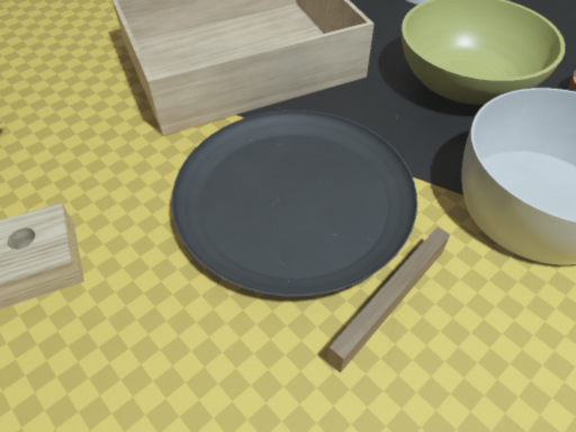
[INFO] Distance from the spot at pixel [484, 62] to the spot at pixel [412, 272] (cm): 25.9
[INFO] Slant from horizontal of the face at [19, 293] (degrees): 90
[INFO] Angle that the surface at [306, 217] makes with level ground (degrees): 0
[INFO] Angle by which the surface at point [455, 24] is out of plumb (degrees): 31
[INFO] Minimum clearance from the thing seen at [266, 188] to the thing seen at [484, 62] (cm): 6.5
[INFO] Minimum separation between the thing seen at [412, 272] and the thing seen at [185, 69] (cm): 18.0
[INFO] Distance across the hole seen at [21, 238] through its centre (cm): 1.7
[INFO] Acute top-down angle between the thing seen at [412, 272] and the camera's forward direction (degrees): 43
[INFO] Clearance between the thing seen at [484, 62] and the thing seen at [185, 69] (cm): 2.4
